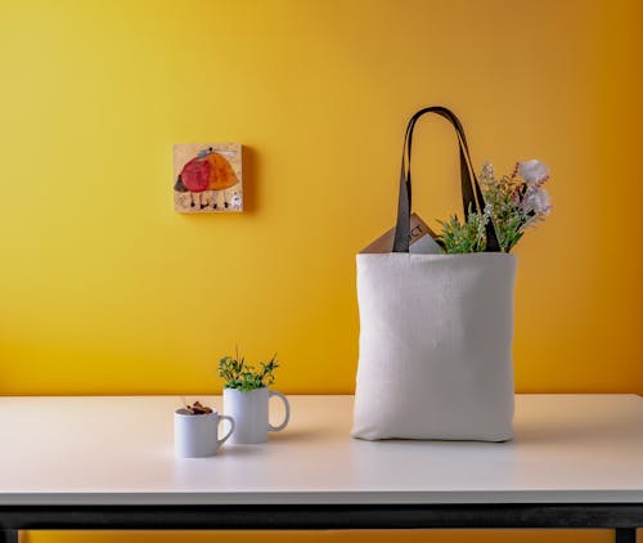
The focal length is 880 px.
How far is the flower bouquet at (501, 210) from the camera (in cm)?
141.0
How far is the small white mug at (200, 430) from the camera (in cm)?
129.4
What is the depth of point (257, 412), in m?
1.399
